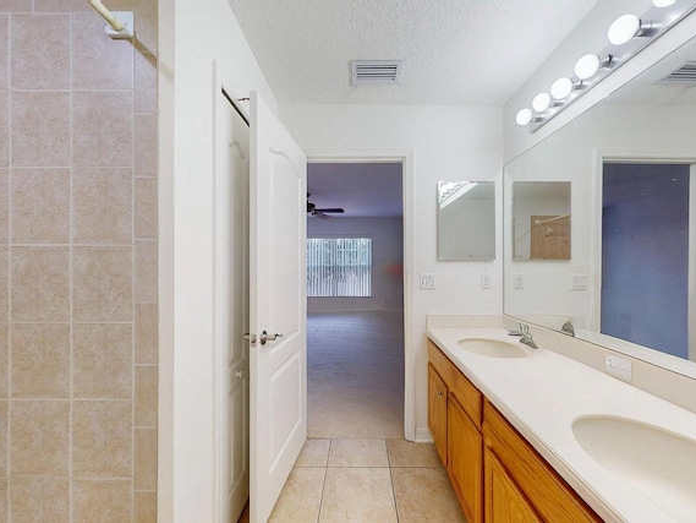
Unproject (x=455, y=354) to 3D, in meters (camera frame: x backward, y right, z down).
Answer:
(-1.46, 0.53, 0.45)

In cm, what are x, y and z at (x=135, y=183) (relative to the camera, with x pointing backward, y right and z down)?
(-97, -67, -25)

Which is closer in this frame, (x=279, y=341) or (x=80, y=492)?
(x=80, y=492)

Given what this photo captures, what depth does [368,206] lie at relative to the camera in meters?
6.50

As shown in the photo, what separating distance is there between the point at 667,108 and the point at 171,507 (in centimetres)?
209

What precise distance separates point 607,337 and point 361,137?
70.3 inches

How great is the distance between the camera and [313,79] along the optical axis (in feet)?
6.10

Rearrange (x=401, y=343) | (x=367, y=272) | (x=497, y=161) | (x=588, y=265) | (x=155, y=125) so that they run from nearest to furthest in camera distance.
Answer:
(x=155, y=125) < (x=588, y=265) < (x=497, y=161) < (x=401, y=343) < (x=367, y=272)

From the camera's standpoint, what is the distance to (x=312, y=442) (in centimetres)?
212

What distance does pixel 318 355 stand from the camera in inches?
171

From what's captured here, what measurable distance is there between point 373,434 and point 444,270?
131 cm

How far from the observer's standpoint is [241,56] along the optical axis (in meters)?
1.46

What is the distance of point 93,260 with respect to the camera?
3.22ft

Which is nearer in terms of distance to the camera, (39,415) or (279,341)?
(39,415)

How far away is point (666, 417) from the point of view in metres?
0.83

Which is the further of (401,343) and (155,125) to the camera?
(401,343)

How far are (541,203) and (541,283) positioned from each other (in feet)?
1.53

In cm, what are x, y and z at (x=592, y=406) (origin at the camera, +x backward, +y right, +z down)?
(-91, 76, 45)

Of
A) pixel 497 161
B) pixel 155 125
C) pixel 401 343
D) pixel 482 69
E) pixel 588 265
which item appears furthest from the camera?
pixel 401 343

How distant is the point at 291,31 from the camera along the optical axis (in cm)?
148

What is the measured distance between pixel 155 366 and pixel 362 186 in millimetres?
4278

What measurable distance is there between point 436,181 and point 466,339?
3.56 ft

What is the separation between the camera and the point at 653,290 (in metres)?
1.04
